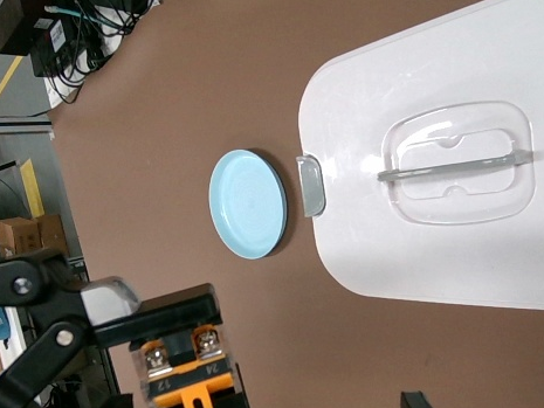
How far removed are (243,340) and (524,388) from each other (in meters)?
0.496

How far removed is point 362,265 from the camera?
447 mm

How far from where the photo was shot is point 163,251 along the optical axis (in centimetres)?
99.7

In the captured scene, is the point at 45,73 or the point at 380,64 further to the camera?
the point at 45,73

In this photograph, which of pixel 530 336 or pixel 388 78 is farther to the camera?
pixel 530 336

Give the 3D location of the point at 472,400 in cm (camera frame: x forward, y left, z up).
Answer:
(53.0, -24.8, -24.3)

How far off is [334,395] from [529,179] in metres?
0.499

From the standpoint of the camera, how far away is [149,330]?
109 mm

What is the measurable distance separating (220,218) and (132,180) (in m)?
0.327

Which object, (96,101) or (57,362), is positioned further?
(96,101)

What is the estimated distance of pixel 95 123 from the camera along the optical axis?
1125 millimetres

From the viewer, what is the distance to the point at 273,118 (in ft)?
2.318

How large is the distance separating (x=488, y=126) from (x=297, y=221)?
0.387 meters

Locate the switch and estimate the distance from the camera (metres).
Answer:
[197, 392], 0.109 metres

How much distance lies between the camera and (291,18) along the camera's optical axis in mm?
656

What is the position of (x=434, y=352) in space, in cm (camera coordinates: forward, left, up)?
(55.9, -20.9, -19.1)

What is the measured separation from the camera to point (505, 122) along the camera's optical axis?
0.336 metres

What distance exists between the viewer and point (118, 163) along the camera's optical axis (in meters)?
1.074
